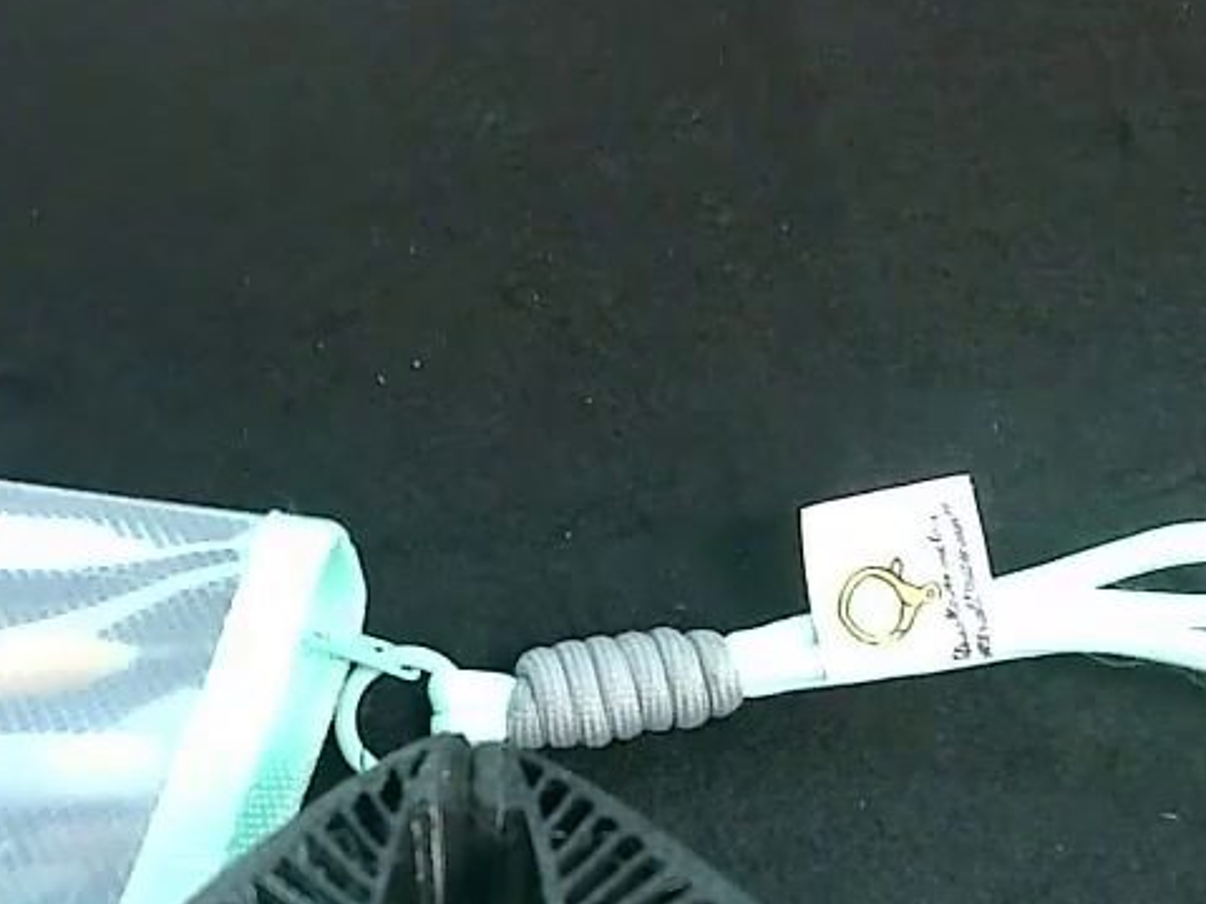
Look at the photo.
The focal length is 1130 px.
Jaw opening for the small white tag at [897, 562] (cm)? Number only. 2.6
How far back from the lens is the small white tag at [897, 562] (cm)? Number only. 16.7
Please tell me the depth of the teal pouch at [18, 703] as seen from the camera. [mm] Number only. 179
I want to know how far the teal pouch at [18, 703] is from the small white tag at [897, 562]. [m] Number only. 0.137
